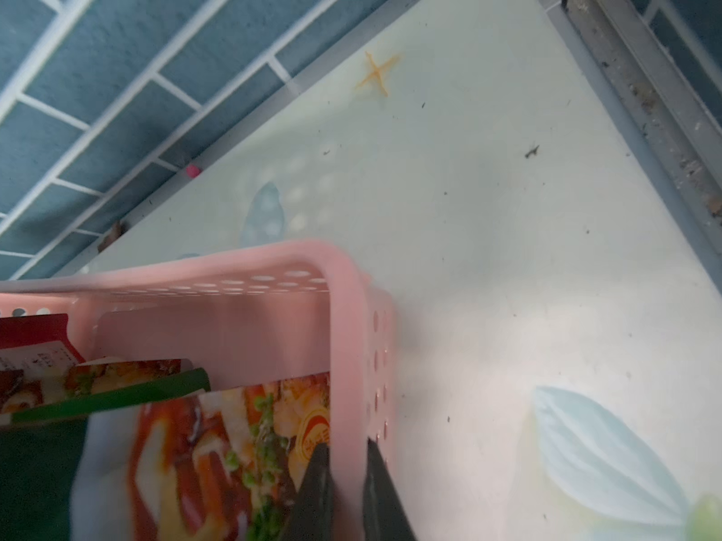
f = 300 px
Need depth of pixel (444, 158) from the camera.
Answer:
Somewhere near 6.5 in.
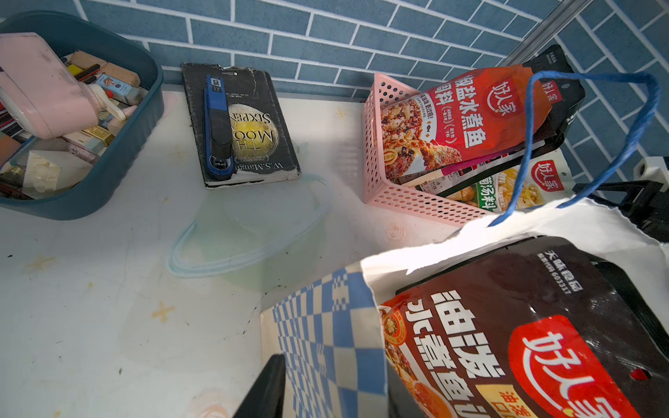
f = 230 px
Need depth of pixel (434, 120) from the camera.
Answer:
Somewhere near 16.3 in.
